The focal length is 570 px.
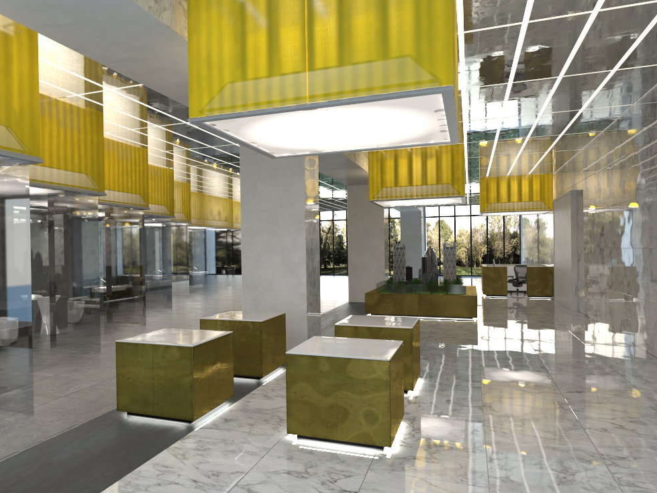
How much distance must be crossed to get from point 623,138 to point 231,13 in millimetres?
13459

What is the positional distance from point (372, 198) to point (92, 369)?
499 inches

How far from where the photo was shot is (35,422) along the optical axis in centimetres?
754

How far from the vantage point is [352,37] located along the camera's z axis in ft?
22.0

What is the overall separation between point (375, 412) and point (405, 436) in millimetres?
974

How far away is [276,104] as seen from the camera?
22.6ft

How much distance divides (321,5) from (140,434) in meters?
5.85

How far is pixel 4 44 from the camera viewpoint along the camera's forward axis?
288 inches

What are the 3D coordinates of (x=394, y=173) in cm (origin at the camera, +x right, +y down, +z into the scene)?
(221, -253, 2116)

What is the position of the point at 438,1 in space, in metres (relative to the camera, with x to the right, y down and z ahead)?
(1.11, -2.56, 6.51)

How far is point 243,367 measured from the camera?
10767mm

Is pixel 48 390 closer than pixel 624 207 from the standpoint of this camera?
Yes

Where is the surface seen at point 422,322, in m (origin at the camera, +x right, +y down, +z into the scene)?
(2.95, 2.52, 20.15)

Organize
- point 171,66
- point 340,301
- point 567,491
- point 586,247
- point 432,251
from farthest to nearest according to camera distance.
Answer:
1. point 340,301
2. point 432,251
3. point 586,247
4. point 171,66
5. point 567,491

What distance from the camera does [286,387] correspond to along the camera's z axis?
7.47 m

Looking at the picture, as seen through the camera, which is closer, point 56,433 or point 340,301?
point 56,433

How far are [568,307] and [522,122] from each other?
10330 millimetres

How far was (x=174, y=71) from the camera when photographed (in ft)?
29.3

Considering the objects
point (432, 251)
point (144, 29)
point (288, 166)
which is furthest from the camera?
point (432, 251)

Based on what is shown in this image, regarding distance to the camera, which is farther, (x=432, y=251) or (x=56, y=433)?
(x=432, y=251)

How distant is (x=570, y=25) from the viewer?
33.3 feet

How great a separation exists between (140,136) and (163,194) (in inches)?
251

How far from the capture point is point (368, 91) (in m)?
6.66
